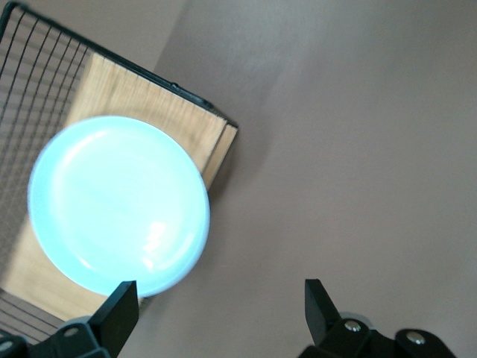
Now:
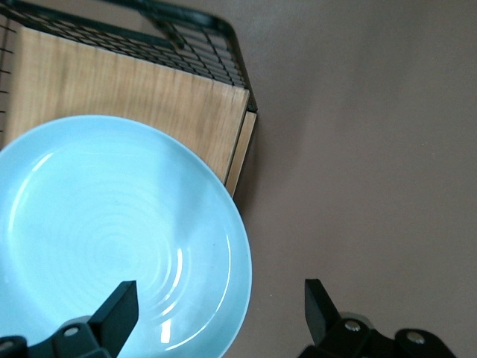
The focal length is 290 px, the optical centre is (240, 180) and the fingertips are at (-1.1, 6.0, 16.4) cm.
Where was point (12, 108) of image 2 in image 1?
[76, 100]
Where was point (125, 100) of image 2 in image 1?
[149, 111]
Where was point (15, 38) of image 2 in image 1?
[87, 59]
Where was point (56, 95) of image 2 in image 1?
[106, 98]
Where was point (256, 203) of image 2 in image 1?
[227, 194]
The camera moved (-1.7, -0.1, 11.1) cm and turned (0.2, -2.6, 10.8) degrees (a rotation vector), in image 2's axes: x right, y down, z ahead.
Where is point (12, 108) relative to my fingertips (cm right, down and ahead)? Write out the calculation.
In image 1: (76, 100)
Lens distortion: small
Corrected for the turn = (76, 100) rotated by (-0.2, 2.6, -10.8) degrees = (81, 133)
Disparity in x = 81 − 12 = 69 px
Pixels from centre = 81 − 240 = -159 px
Depth = (focal length × move right − pixels from centre × move ahead) ÷ disparity = (290 × (-1.7) − (-159) × 11.1) ÷ 69 = (-493 − (-1764.9)) ÷ 69 = 1271.9 ÷ 69 = 18.4 cm
Right of the camera ≈ -14.7 cm
Down from the camera ≈ -4.6 cm
Offset = (right, down, depth) − fingertips = (-14.7, -4.6, 18.4) − (-1.1, 6.0, 16.4) = (-13.6, -10.6, 2.0) cm
Between the fingers? no
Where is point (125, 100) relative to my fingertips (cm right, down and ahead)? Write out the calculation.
In image 1: (149, 111)
Lens distortion: small
Corrected for the turn = (149, 111) rotated by (-0.2, 2.6, -10.8) degrees = (152, 130)
Disparity in y = 130 − 100 = 30 px
Pixels from centre = 130 − 180 = -50 px
Depth = (focal length × move down − pixels from centre × move ahead) ÷ disparity = (290 × (-0.1) − (-50) × 11.1) ÷ 30 = (-29 − (-555)) ÷ 30 = 526 ÷ 30 = 17.5 cm
Right of the camera = (x − centre x) × depth ÷ focal length = (125 − 240) × 17.5 ÷ 290 = -6.9 cm
Down from the camera = (y − centre y) × depth ÷ focal length = (100 − 180) × 17.5 ÷ 290 = -4.8 cm
Offset = (right, down, depth) − fingertips = (-6.9, -4.8, 17.5) − (-1.1, 6.0, 16.4) = (-5.8, -10.8, 1.1) cm
Between the fingers? no
